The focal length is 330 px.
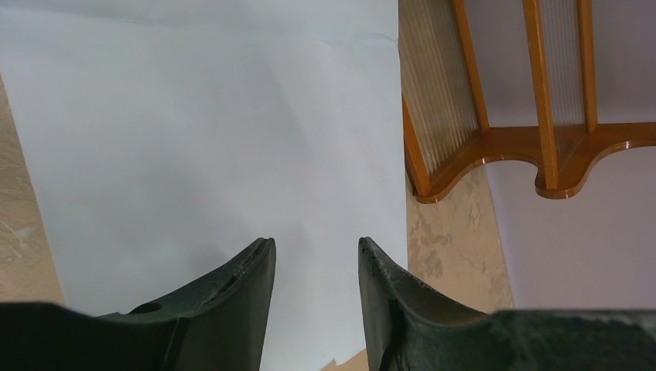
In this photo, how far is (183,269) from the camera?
0.522 feet

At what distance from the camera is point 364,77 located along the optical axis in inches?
8.49

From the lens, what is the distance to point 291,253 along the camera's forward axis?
0.20 metres

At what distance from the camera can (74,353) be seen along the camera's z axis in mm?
37

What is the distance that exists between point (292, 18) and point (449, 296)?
1.669 feet

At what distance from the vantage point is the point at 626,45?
35.9 cm

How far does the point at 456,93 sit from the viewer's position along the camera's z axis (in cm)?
46.9

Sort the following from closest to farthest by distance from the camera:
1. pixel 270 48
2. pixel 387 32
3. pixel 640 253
pixel 270 48, pixel 387 32, pixel 640 253

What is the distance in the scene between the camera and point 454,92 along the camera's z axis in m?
0.47

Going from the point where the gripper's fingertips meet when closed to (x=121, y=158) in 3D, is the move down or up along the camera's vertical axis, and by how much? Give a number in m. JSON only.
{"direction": "up", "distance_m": 0.037}

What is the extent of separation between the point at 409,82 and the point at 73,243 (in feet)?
1.22

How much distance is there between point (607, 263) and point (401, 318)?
2.166 ft

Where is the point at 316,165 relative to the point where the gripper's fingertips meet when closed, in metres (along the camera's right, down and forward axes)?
(-0.002, -0.038, 0.053)

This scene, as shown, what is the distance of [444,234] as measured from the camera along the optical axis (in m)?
0.51

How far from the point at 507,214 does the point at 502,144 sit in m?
0.23

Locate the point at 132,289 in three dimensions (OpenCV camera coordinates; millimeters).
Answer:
(-88, 44, 145)

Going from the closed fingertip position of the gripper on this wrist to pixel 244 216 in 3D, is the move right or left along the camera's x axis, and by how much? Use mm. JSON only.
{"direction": "left", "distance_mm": 39}

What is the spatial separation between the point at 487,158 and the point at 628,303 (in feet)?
1.31

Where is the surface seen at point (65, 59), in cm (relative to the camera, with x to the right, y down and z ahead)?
(-9.8, -4.8, 12.1)

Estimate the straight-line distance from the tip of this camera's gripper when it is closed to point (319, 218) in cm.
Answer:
5.9

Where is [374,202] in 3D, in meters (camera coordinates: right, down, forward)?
(0.030, 0.010, 0.234)

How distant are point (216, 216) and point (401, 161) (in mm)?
139

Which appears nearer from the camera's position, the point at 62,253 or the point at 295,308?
the point at 62,253

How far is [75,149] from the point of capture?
0.412 feet

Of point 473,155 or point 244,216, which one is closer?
point 244,216

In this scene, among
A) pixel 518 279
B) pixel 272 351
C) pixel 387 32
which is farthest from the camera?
pixel 518 279

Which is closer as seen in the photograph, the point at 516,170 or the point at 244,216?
the point at 244,216
